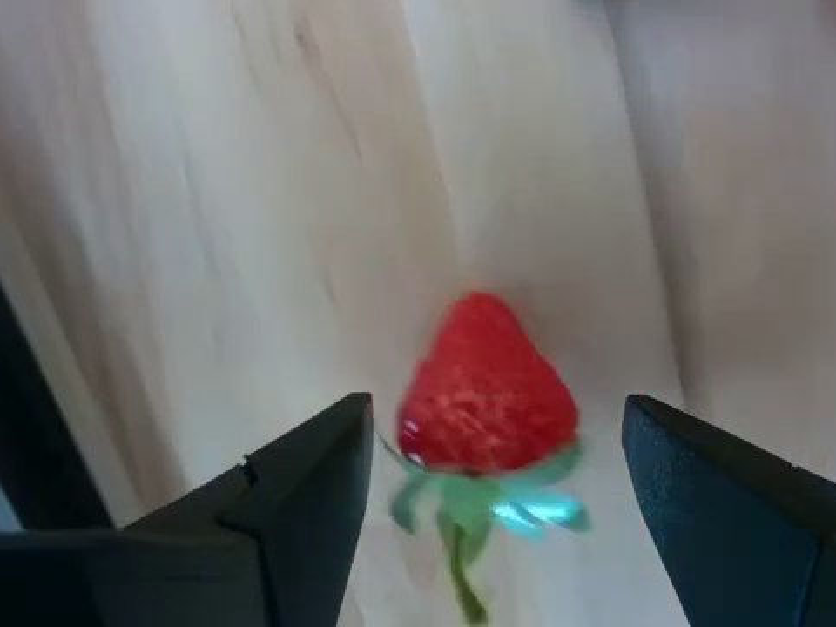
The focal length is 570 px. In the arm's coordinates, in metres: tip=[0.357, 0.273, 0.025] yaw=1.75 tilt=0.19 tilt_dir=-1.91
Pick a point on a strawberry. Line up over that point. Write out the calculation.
Strawberry: pixel (483, 404)
Going straight down, the gripper lands at: (501, 417)
Gap right in the picture ~ -0.002 m
Gap up in the picture ~ 0.007 m
Picture right, in the arm's axes = (cos(yaw), sin(yaw)) = (cos(1.75), sin(1.75)) = (-0.178, 0.984)
Picture up, in the arm's axes = (-sin(yaw), cos(yaw)) = (-0.984, -0.178)
Move = gap right * picture right + gap up * picture up = -0.002 * (-0.178, 0.984) + 0.007 * (-0.984, -0.178) = (-0.007, -0.003) m
New position = tip + move = (0.357, 0.273) + (-0.007, -0.003) = (0.350, 0.270) m
Length of the move = sqrt((-0.007)**2 + (-0.003)**2) = 0.008 m
Lined up already (within 0.02 m)? 0.008 < 0.02, so yes
